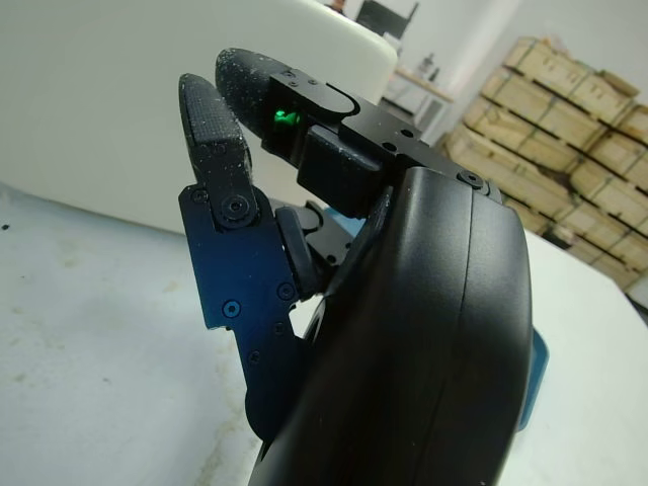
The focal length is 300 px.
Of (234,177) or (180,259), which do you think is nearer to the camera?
(234,177)

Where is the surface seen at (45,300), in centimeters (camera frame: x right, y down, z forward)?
(-13.4, 3.1, 15.1)

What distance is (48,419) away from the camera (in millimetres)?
119

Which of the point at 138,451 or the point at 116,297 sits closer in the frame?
the point at 138,451

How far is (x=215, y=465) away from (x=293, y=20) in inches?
8.22

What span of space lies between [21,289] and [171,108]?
121mm

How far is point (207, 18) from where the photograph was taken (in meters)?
0.146

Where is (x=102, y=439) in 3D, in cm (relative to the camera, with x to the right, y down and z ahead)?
(-8.5, 8.2, 12.1)

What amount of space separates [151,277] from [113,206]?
6.1cm

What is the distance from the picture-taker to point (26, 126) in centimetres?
16.6

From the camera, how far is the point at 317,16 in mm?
150

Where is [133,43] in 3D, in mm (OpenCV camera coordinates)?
(-89, -97, 150)

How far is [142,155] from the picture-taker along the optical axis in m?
0.186

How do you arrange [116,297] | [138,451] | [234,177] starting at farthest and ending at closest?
[116,297] > [138,451] > [234,177]

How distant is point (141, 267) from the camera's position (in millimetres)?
186

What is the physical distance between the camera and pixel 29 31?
14.0 cm

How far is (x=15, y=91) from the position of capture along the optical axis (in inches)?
6.07

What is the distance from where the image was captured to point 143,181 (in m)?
0.196

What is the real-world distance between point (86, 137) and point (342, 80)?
0.151 meters

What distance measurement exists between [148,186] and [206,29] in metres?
0.101

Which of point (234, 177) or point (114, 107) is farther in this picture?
point (114, 107)

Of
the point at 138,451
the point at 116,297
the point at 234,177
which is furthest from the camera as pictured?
the point at 116,297

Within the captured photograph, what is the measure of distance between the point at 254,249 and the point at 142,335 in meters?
0.121
